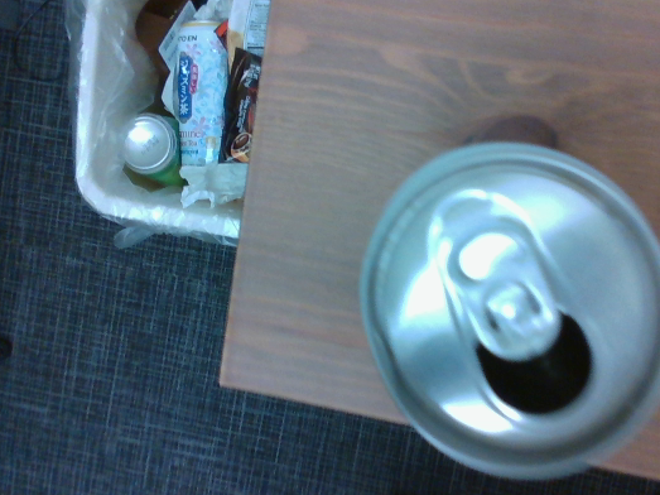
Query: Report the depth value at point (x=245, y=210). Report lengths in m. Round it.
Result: 0.29 meters
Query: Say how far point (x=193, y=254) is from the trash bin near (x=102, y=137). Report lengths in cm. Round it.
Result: 40 centimeters
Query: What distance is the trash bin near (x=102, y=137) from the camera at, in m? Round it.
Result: 0.70 meters
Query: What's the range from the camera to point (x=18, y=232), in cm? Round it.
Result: 113 centimeters
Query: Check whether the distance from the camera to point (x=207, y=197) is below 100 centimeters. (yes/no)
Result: yes
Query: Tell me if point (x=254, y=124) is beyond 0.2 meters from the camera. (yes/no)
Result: yes
